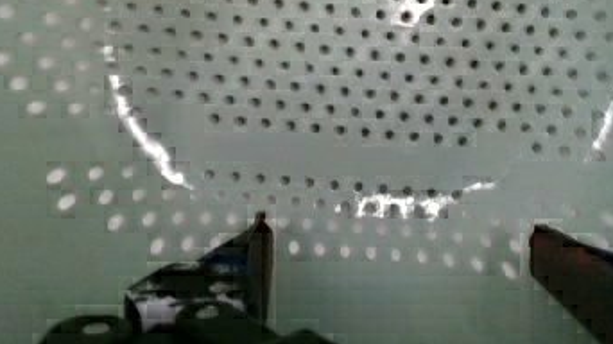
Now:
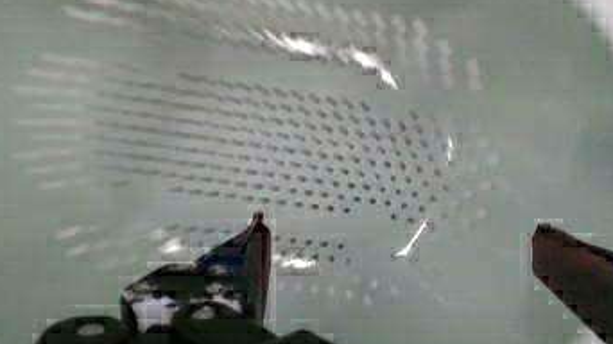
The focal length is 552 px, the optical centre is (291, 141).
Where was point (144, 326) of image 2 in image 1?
on the gripper
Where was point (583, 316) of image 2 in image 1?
on the gripper
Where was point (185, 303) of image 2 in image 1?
on the gripper
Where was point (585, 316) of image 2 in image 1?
on the gripper
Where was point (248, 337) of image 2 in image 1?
on the gripper
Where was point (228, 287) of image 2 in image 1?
on the gripper
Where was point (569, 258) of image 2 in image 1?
on the gripper
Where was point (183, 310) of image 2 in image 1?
on the gripper
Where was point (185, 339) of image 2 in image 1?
on the gripper
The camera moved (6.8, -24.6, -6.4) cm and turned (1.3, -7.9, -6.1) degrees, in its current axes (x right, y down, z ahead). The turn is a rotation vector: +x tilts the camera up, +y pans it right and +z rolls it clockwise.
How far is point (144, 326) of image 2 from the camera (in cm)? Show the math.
In image 1: it moves with the camera, so can't triangulate
Depth ~ 10.5 cm
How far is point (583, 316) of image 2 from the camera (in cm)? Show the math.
In image 1: it moves with the camera, so can't triangulate
Depth ~ 14.4 cm
